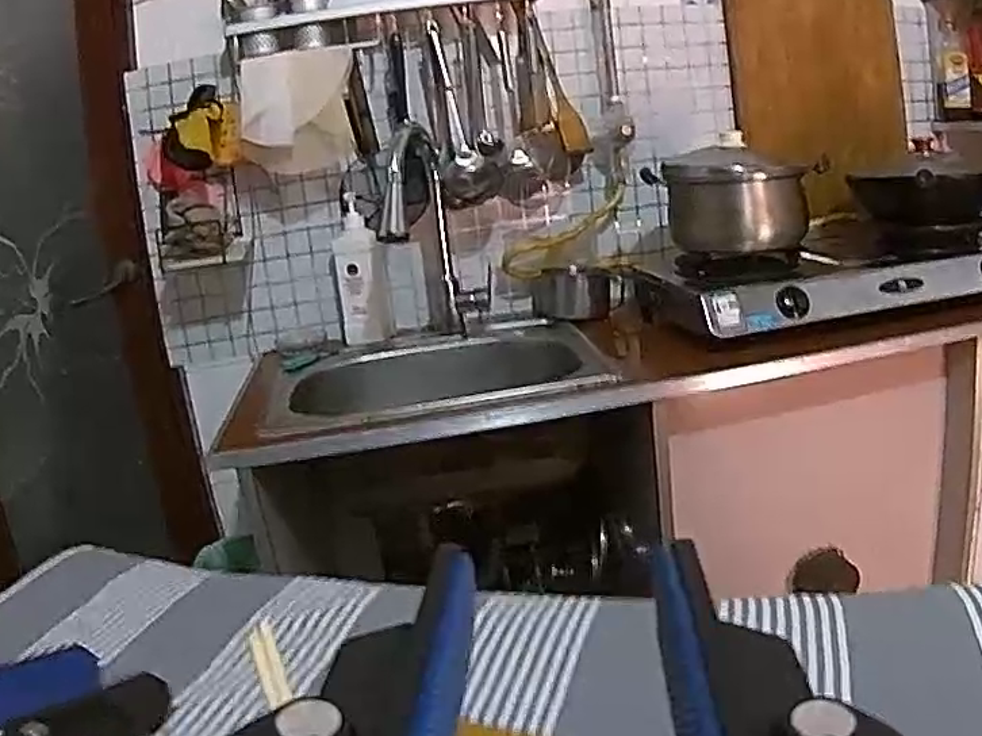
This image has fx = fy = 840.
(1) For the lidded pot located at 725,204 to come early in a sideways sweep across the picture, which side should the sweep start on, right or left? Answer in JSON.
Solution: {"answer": "right"}
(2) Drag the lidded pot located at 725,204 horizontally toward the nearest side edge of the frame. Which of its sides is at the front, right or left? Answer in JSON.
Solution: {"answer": "right"}
